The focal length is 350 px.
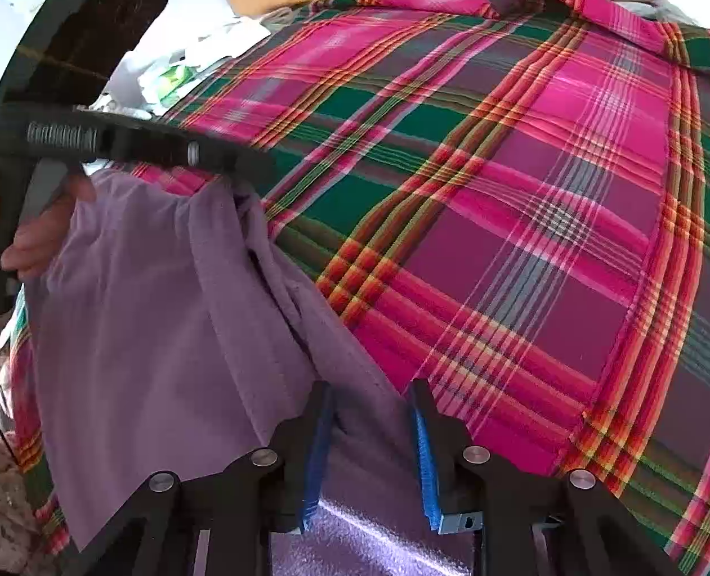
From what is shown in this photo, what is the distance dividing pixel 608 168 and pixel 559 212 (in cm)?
5.5

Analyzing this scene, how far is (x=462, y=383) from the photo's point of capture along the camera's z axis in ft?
0.410

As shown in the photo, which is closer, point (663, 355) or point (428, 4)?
point (663, 355)

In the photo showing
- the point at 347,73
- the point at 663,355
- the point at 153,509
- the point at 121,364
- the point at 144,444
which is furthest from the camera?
the point at 347,73

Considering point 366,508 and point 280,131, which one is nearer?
point 366,508

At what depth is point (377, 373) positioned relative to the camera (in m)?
0.126

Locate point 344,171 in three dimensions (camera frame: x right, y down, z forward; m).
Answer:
(-0.007, -0.068, 0.197)

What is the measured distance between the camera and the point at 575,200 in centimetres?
14.6

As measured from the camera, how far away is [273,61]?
1.070ft

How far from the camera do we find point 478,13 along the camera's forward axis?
0.279 m

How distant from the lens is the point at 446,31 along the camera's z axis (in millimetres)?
267

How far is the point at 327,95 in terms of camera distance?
0.249 m

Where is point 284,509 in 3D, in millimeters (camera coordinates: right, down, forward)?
(-16, 49, 65)

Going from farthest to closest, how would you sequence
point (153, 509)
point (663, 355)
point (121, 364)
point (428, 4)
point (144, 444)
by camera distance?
point (428, 4) > point (121, 364) > point (144, 444) > point (663, 355) > point (153, 509)

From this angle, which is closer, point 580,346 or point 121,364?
point 580,346

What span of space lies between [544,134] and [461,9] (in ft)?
0.840

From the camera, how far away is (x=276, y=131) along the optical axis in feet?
0.798

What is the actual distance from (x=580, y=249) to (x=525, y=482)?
0.115 m

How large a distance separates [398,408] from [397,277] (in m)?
0.060

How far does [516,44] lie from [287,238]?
10.69 inches

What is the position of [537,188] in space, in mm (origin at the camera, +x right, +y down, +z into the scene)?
(93, -52, 156)

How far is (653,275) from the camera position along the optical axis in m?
0.118

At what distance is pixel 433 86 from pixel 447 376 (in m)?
0.206
